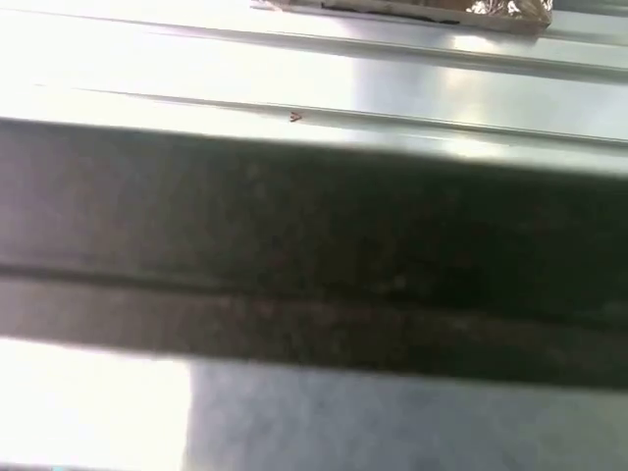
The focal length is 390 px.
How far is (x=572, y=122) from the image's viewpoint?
20.4 centimetres

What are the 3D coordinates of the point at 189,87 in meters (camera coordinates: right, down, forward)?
(-0.063, -0.079, 0.202)

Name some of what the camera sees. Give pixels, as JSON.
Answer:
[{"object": "dark strip", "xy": [314, 235]}]

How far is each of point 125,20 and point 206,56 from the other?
4.8 cm

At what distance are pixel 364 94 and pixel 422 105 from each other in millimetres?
31

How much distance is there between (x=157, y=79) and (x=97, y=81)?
3.1 cm

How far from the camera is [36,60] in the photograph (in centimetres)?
20.0

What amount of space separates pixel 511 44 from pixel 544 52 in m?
0.02

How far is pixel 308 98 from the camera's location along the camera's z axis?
8.00 inches

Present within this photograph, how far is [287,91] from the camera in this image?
0.20 metres

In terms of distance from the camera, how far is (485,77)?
0.21m

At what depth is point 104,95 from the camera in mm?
199

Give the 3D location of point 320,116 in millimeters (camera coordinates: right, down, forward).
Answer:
(5, -65, 204)

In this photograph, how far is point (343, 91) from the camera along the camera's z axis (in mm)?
204

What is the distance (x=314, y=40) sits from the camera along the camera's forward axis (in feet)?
0.68
